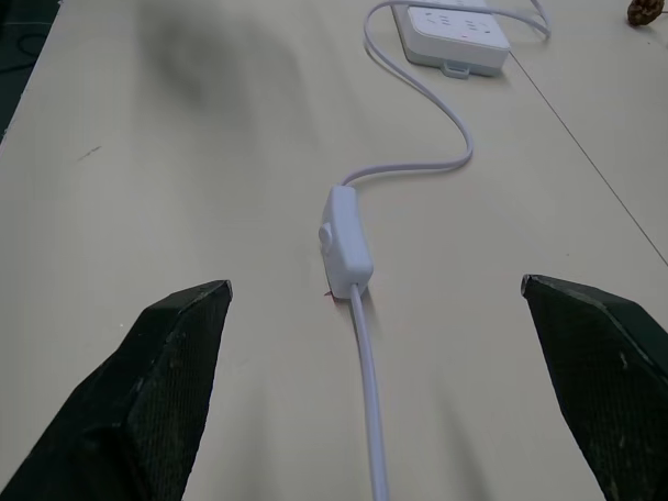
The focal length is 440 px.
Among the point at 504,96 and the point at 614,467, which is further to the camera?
the point at 504,96

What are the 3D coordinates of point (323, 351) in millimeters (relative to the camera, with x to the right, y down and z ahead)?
(-5, 45, 194)

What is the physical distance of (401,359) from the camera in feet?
0.654

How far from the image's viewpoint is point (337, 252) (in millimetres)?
202

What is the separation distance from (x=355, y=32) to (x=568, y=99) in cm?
20.2

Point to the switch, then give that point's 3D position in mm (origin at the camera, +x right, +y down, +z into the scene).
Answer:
[343, 236], at (4, -6, 203)

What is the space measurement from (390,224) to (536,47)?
0.322 m

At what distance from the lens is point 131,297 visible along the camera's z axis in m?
0.191

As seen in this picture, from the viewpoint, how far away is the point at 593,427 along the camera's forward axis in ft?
0.244

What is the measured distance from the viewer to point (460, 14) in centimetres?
37.8

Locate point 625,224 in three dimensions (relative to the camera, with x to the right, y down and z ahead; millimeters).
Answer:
(204, -18, 300)

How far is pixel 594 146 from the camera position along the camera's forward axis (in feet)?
1.158

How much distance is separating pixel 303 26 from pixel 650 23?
0.466 m

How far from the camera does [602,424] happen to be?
0.072 meters

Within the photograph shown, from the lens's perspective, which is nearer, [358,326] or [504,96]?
[358,326]

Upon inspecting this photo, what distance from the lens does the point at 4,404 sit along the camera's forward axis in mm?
156

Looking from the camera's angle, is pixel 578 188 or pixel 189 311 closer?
pixel 189 311

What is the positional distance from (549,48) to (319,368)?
0.429m
